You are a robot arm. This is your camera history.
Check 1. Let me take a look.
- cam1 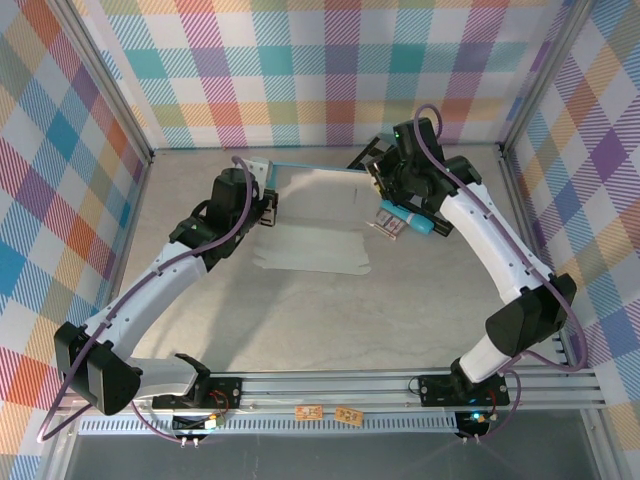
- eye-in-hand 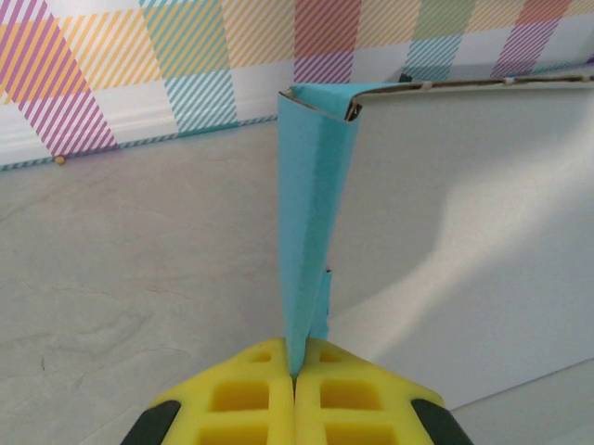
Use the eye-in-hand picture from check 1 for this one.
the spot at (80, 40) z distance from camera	399 mm
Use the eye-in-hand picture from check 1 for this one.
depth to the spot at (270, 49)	472 mm
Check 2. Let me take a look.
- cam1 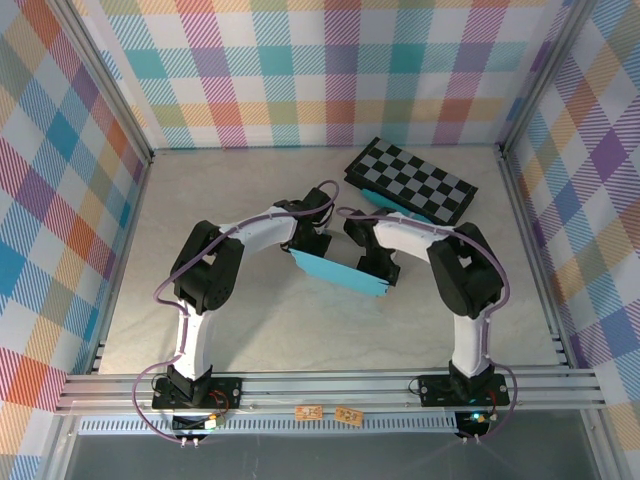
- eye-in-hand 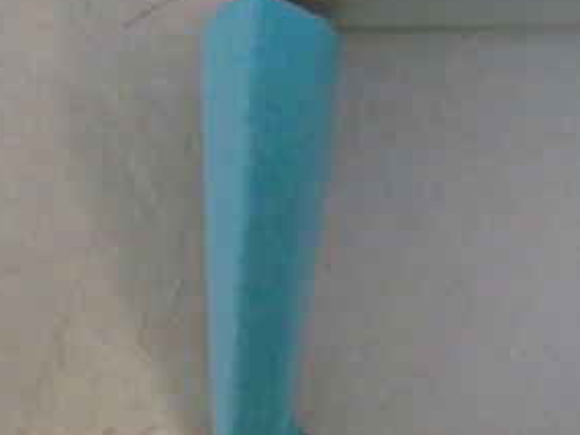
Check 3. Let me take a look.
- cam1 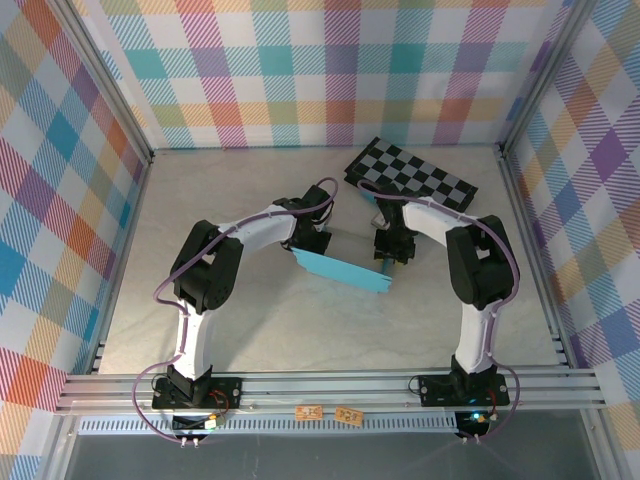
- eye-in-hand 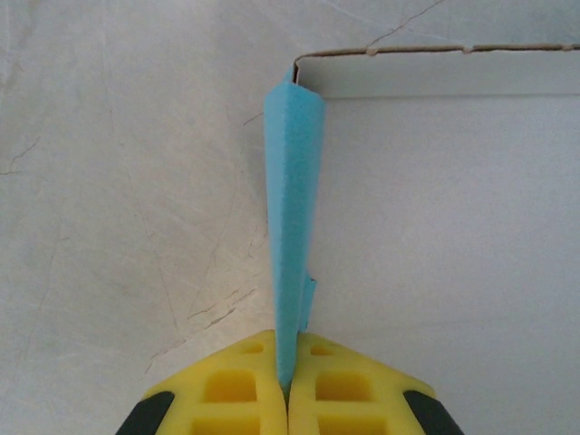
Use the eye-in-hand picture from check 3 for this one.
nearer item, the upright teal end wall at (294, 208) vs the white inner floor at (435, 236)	the upright teal end wall
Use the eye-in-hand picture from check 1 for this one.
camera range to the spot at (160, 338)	358 mm
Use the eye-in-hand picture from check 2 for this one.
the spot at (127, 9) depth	87 mm
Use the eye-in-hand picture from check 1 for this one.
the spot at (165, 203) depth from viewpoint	451 mm
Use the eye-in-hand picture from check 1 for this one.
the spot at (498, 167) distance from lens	99 mm
